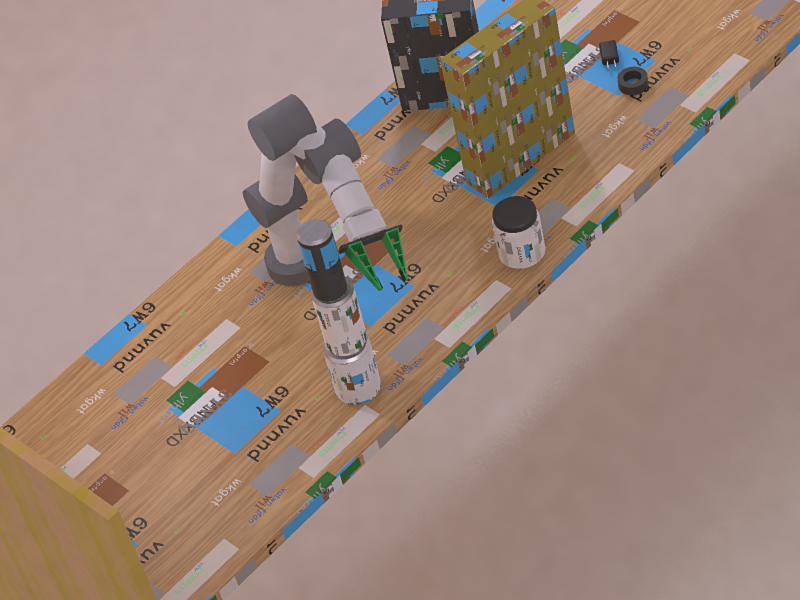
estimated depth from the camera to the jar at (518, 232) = 3.84 metres
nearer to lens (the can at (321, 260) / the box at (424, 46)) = The can
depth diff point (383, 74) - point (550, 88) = 1.23 metres
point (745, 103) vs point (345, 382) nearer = Point (345, 382)
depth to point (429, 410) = 4.56 metres
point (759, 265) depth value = 4.67 metres
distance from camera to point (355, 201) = 3.62 metres
